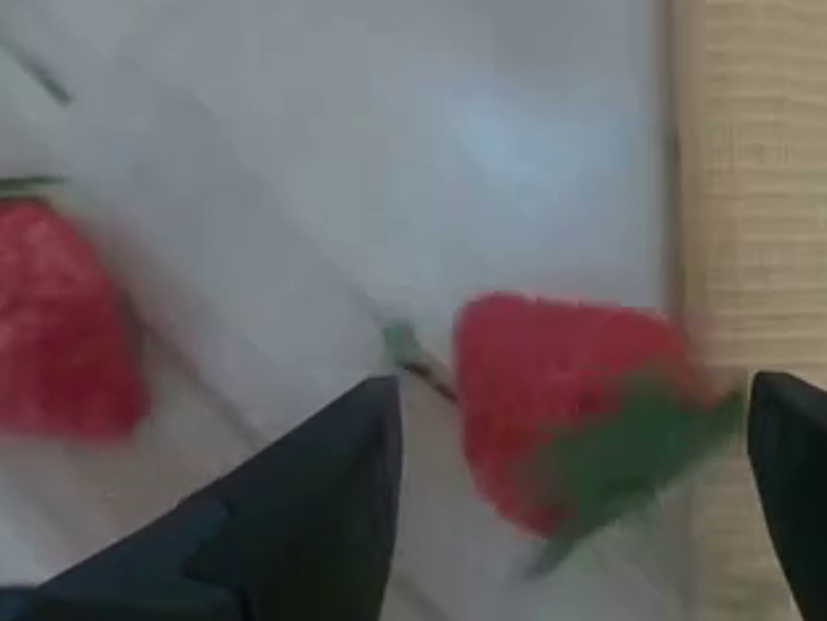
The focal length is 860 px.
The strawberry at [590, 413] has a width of 0.036 m.
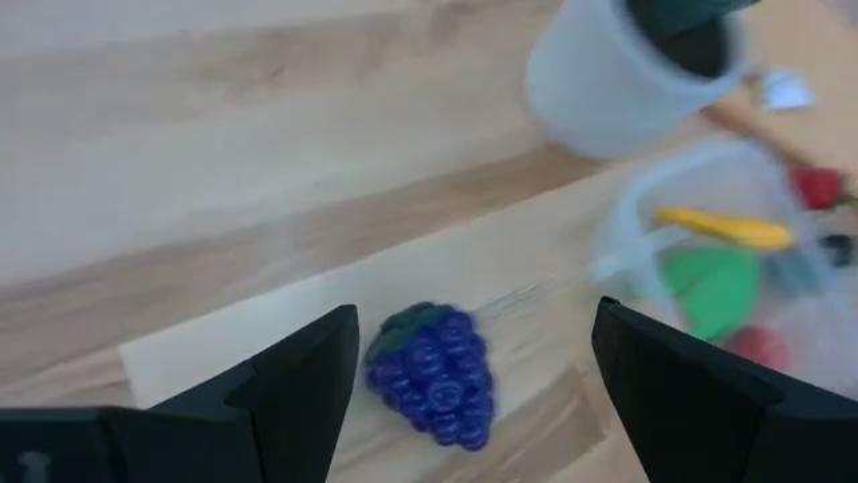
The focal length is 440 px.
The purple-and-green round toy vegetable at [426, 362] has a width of 0.054 m.
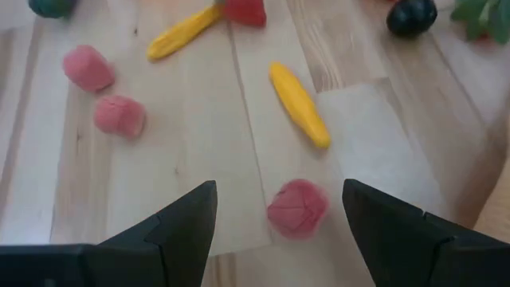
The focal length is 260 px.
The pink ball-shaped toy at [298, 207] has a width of 0.023 m.
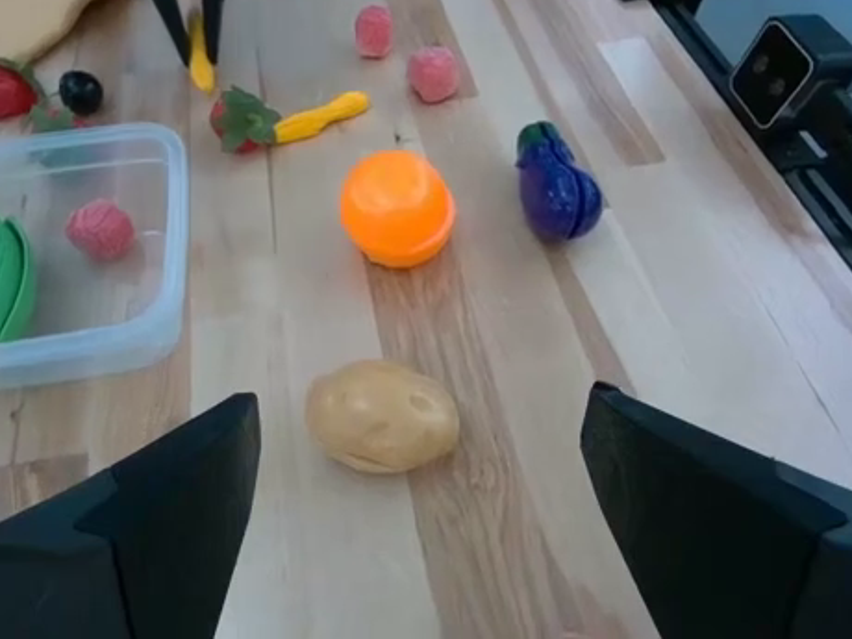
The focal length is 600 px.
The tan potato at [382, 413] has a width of 0.058 m.
